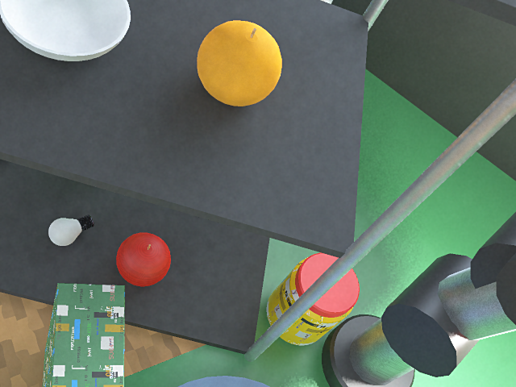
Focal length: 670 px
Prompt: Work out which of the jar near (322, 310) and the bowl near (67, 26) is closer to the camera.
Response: bowl

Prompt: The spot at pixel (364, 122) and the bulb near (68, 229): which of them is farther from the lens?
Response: spot at pixel (364, 122)

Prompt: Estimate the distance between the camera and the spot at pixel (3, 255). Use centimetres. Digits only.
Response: 80.1

